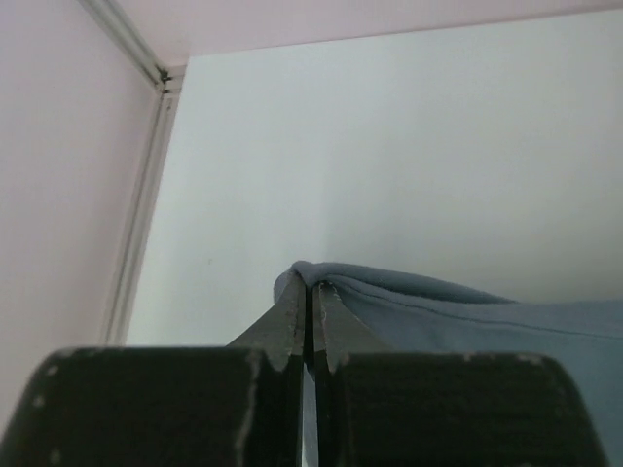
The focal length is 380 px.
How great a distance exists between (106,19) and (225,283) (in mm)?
458

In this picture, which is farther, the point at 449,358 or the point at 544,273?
the point at 544,273

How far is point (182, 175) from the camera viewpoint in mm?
586

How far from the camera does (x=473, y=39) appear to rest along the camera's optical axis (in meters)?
0.558

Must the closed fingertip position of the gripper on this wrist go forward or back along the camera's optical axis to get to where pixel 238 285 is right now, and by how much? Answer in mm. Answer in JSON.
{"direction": "forward", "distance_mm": 349}

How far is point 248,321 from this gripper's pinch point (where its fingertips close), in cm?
35.1

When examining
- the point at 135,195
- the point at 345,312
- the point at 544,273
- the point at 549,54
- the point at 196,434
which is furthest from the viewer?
the point at 135,195

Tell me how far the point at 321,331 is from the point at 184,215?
20.02 inches

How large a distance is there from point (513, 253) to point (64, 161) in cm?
59.4

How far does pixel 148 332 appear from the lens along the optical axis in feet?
1.647

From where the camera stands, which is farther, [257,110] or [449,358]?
[257,110]

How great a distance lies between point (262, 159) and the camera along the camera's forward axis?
22.18 inches

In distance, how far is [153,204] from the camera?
0.603 metres

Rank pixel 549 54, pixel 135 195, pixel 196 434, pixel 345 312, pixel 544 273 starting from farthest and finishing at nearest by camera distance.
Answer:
1. pixel 135 195
2. pixel 549 54
3. pixel 544 273
4. pixel 345 312
5. pixel 196 434

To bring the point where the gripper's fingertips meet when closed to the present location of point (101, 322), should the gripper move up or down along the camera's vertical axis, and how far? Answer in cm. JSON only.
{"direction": "down", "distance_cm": 11.8}

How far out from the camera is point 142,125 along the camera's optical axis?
0.683 metres

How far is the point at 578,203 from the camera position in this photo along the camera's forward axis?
0.442 m

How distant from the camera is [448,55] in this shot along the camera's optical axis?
21.96 inches

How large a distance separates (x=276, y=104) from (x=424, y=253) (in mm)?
326

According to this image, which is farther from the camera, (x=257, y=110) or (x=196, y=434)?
(x=257, y=110)

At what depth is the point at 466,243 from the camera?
0.453 metres

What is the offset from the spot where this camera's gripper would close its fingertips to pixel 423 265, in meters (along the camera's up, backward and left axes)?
(-0.021, -0.306, -0.137)

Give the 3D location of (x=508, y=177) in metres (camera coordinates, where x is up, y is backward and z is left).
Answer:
(0.069, -0.470, -0.246)

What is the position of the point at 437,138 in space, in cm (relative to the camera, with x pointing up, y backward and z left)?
(12.7, -51.0, -16.9)

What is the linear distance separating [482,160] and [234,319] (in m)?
0.378

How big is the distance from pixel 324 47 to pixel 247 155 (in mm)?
224

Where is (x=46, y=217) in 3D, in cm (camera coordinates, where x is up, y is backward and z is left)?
(2.0, -49.1, 34.4)
